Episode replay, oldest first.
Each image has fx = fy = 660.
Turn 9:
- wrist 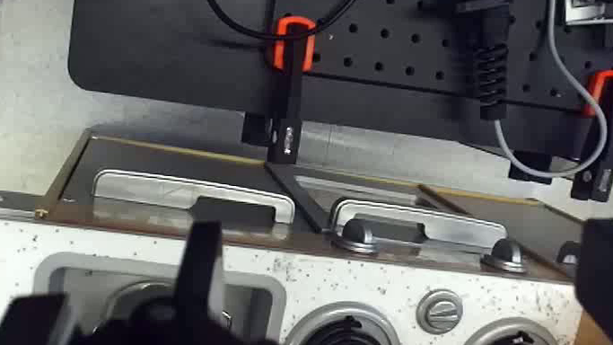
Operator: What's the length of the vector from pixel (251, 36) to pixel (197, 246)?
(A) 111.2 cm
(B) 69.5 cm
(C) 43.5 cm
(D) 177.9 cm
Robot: C
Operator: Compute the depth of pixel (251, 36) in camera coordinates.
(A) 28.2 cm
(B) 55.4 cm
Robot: B
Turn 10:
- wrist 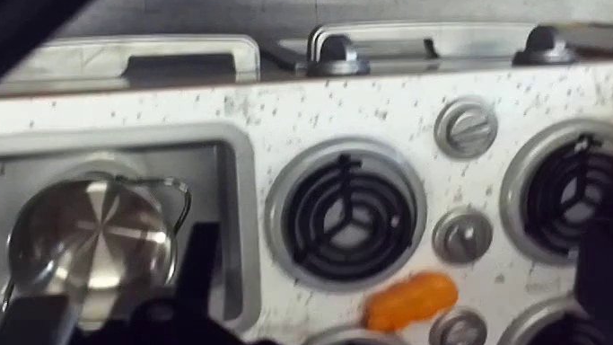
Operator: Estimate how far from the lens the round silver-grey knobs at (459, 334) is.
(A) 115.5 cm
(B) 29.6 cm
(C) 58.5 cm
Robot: C
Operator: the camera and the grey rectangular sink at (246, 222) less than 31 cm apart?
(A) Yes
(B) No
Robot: B
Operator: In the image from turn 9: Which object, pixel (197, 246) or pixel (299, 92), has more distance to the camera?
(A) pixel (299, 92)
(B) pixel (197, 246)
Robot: A
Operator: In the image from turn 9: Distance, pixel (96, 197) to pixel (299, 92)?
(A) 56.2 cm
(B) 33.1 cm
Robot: B
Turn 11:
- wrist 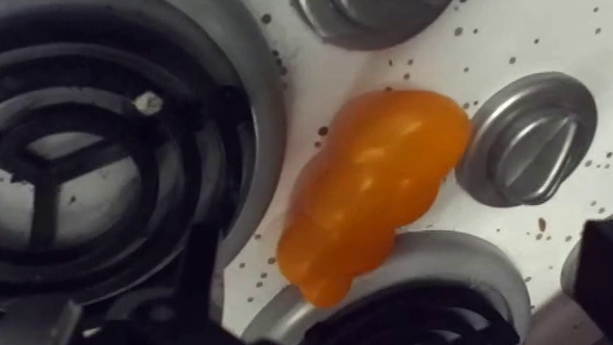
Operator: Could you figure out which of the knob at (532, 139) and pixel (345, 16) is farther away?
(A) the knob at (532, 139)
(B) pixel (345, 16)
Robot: A
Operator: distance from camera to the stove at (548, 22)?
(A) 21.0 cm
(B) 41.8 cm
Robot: A
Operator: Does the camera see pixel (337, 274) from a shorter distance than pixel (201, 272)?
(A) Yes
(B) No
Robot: B
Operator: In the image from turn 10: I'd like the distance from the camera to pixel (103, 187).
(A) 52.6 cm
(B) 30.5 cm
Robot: A
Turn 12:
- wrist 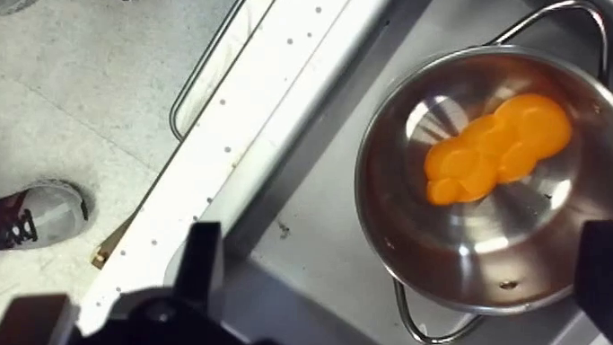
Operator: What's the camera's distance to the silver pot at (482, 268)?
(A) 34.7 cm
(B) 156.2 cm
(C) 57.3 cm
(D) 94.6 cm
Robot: A
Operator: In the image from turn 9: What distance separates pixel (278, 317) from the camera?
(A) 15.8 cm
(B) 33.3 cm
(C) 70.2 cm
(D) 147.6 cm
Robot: C
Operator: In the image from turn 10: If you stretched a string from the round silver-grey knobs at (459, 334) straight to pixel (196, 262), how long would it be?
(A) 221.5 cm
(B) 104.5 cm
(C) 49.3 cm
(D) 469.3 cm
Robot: C
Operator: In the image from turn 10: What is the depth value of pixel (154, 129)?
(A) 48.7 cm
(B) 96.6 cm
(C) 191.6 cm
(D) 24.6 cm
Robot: A
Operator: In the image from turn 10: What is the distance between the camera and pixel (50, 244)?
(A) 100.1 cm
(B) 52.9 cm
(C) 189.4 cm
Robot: B
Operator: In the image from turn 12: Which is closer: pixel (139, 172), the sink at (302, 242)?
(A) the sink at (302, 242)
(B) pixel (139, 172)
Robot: A
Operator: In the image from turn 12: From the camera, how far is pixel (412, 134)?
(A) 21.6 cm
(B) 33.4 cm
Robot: B
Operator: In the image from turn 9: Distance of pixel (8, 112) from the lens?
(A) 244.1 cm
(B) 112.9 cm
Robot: B
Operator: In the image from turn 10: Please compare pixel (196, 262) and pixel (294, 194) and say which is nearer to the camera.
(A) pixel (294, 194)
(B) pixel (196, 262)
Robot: B
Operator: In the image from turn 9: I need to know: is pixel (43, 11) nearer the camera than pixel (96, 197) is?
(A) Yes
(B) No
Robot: B
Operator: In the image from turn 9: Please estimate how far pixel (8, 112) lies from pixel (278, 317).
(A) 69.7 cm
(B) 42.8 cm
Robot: A
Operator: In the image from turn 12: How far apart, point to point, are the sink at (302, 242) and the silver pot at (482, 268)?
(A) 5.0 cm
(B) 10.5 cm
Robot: B
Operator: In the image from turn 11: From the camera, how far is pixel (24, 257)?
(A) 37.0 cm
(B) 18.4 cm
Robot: B
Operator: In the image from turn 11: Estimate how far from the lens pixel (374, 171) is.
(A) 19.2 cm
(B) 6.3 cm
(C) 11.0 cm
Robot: A
